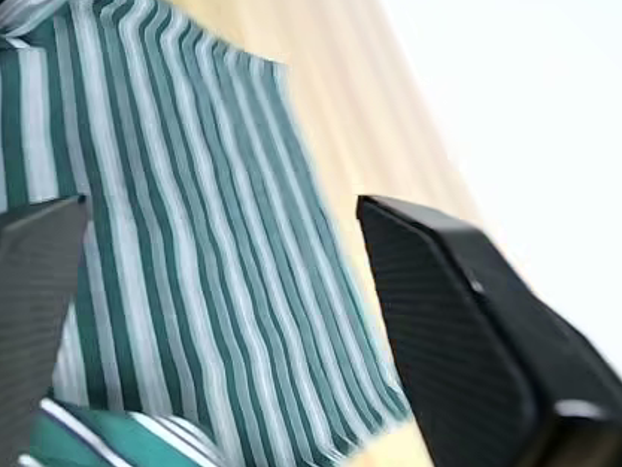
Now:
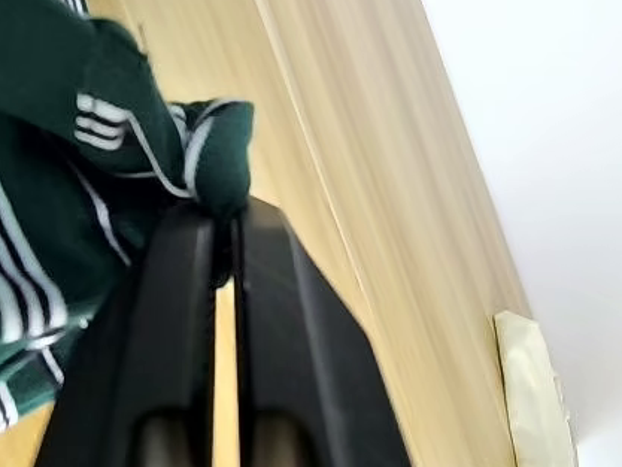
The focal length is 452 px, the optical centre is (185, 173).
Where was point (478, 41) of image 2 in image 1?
[590, 300]
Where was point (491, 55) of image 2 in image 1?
[606, 315]
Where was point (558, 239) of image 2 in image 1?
out of view
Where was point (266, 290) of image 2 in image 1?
on the gripper
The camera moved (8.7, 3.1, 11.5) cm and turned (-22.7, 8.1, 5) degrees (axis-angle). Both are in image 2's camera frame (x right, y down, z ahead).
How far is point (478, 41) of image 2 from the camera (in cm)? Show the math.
In image 1: (590, 300)
Lens distortion: small
Corrected for the turn = (590, 300) rotated by (22.7, -8.1, -5) degrees = (483, 85)
Parallax in y = 85 - 41 = 44 px
Pixels from centre = 85 - 173 = -88 px
Depth = (focal length * move down - pixels from centre * move ahead) / parallax = (452 * 3.1 - (-88) * 11.5) / 44 = (1401.2 - (-1012)) / 44 = 2413.2 / 44 = 54.8 cm
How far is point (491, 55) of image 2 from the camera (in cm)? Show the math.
In image 1: (606, 315)
Lens distortion: small
Corrected for the turn = (606, 315) rotated by (22.7, -8.1, -5) degrees = (493, 97)
Parallax in y = 97 - 55 = 42 px
Pixels from centre = 97 - 173 = -76 px
Depth = (focal length * move down - pixels from centre * move ahead) / parallax = (452 * 3.1 - (-76) * 11.5) / 42 = (1401.2 - (-874)) / 42 = 2275.2 / 42 = 54.2 cm
